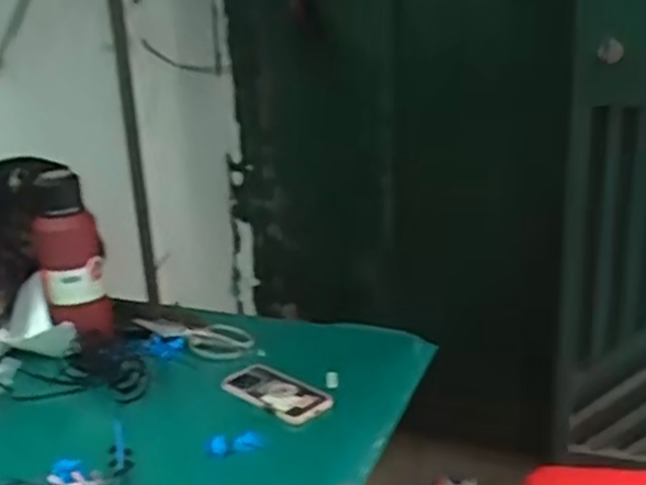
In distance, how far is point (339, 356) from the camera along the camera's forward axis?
1.23 meters

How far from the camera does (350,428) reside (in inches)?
50.09

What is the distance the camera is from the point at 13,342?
3.981 ft

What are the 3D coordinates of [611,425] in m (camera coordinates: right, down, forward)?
(0.615, 0.390, 1.733)

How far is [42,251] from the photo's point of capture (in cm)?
120.4

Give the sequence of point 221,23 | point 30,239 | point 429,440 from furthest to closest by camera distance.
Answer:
point 429,440, point 221,23, point 30,239

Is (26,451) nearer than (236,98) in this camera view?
Yes

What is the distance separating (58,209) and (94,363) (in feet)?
0.82

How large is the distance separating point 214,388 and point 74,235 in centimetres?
31.8

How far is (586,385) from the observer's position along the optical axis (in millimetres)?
1792

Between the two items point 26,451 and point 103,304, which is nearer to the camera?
point 26,451

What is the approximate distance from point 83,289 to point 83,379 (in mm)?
142

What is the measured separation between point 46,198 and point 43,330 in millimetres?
206

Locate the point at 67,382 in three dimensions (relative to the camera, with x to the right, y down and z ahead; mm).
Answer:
(-386, 212, 1189)

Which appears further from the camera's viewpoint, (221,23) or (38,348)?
(221,23)

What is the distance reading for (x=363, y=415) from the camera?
1.26m

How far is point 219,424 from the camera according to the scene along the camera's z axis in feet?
4.02

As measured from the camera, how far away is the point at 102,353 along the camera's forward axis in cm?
124.6

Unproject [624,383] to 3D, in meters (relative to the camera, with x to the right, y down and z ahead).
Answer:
(0.630, 0.295, 1.699)

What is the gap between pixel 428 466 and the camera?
2016mm

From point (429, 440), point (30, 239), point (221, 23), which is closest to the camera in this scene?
point (30, 239)

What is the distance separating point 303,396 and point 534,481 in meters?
0.51

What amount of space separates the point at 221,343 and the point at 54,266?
0.29 meters
